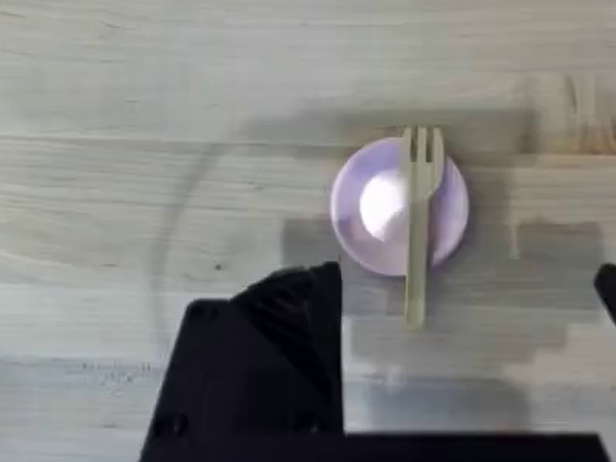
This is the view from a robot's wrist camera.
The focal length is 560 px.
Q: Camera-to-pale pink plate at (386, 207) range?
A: approximately 0.329 metres
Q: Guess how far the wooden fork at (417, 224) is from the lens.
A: approximately 0.318 metres
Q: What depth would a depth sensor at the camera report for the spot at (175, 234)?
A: approximately 0.350 metres
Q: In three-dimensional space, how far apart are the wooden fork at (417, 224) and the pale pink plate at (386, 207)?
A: approximately 0.022 metres
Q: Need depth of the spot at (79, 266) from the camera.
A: approximately 0.359 metres
